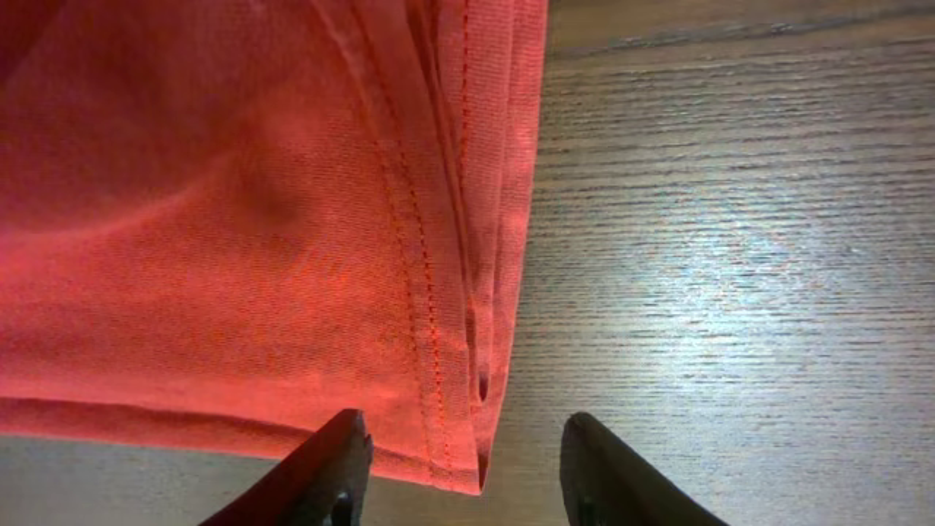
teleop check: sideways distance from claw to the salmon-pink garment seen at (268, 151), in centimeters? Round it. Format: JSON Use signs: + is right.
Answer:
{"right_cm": -4}
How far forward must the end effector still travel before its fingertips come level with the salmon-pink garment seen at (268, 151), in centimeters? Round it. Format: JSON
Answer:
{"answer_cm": 3}
